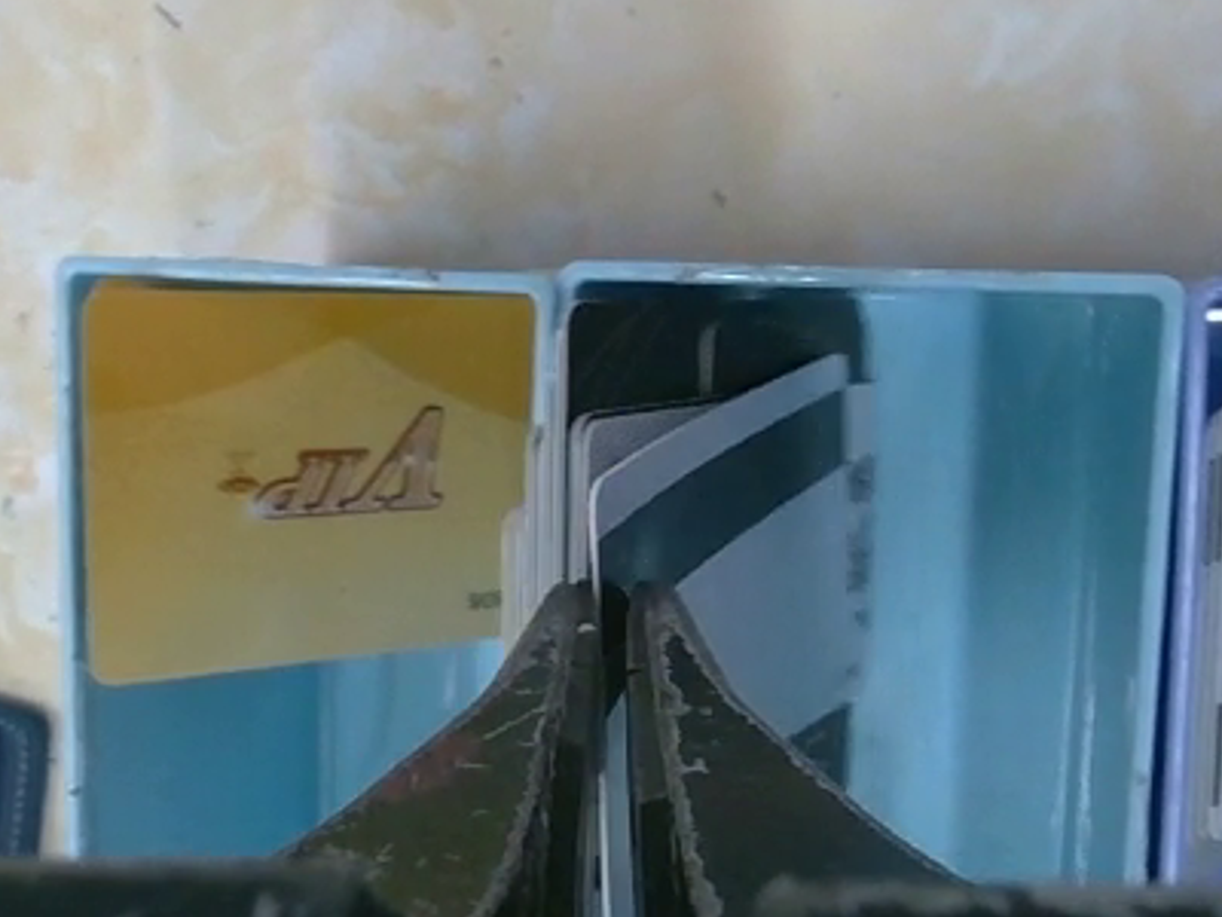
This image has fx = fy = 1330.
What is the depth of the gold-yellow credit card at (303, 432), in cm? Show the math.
True size ≈ 5.4 cm
Endpoints: (296, 662), (309, 289)
Size in pixels = √((309 - 296)² + (662 - 289)²) = 373 px
Depth = focal length × true size / size in pixels = 1330 × 5.4 / 373 = 19.3 cm
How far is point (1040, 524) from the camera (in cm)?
21.8
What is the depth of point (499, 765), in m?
0.091
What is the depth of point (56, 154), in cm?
26.1
